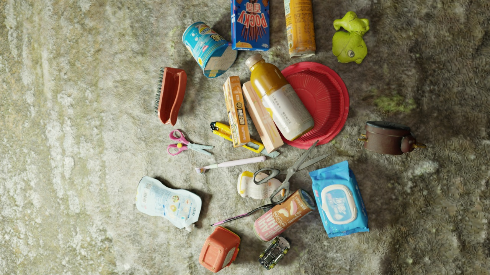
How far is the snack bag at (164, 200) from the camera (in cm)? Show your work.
Opposite edges: (136, 191), (199, 214)
Real span parallel to the image plane ≈ 17.9 cm
Span in the image = √((199 − 136)² + (214 − 191)²) = 67 px
Focal length ≈ 350 px
Distance from the camera = focal length × real span / span in the image = 350 × 17.9 / 67 = 93.5 cm
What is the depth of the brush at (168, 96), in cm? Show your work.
Opposite edges: (174, 68), (165, 124)
Real span parallel to the image plane ≈ 14.3 cm
Span in the image = √((174 − 165)² + (124 − 68)²) = 57 px
Distance from the camera = focal length × real span / span in the image = 350 × 14.3 / 57 = 87.8 cm
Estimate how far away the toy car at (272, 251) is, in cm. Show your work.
Opposite edges: (286, 239), (262, 266)
Real span parallel to the image plane ≈ 8.5 cm
Span in the image = √((286 − 262)² + (266 − 239)²) = 36 px
Distance from the camera = focal length × real span / span in the image = 350 × 8.5 / 36 = 82.6 cm
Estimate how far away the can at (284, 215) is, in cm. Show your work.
Opposite edges: (256, 234), (311, 196)
Real span parallel to the image plane ≈ 15.3 cm
Span in the image = √((311 − 256)² + (234 − 196)²) = 67 px
Distance from the camera = focal length × real span / span in the image = 350 × 15.3 / 67 = 79.9 cm
